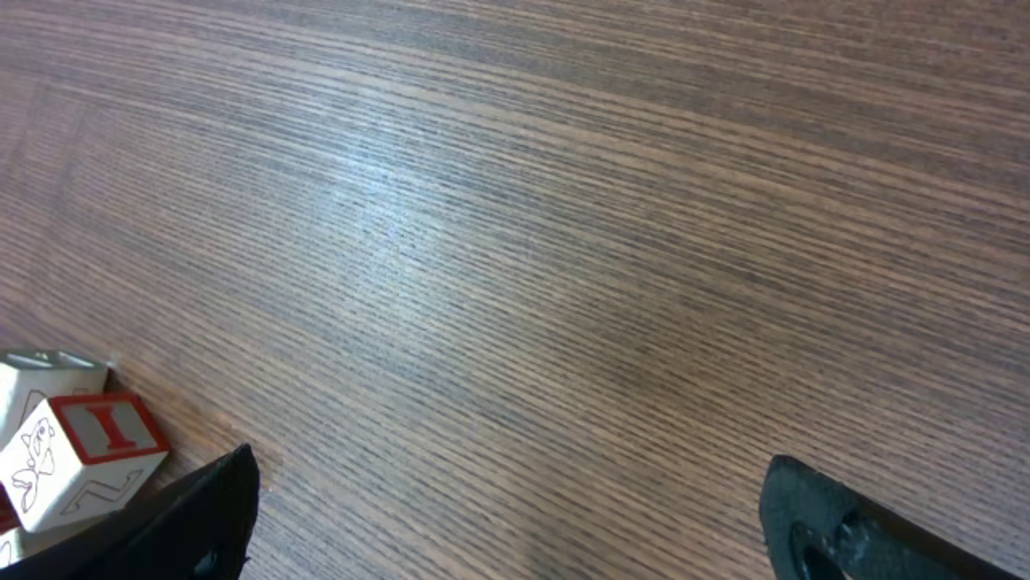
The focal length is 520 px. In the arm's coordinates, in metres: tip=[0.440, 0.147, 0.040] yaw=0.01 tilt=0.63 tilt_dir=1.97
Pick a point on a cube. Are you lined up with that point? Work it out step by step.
Cube: at (87, 448)
Going straight down, the gripper lands at: (559, 442)
Offset right in the image ~ -0.146 m
Offset up in the image ~ -0.007 m
Image right, in the arm's axes = (cos(yaw), sin(yaw)) = (cos(0.01), sin(0.01)) = (1.000, 0.010)
Image up, in the arm's axes = (-sin(yaw), cos(yaw)) = (-0.010, 1.000)
Move = offset right * image right + offset up * image up = -0.146 * (1.000, 0.010) + (-0.007) * (-0.010, 1.000) = (-0.146, -0.008) m
Goal = tip + move = (0.440, 0.147) + (-0.146, -0.008) = (0.294, 0.139) m
Distance to move = sqrt((-0.146)**2 + (-0.008)**2) = 0.146 m
Lined up (within 0.02 m)? 0.146 >= 0.02, so no
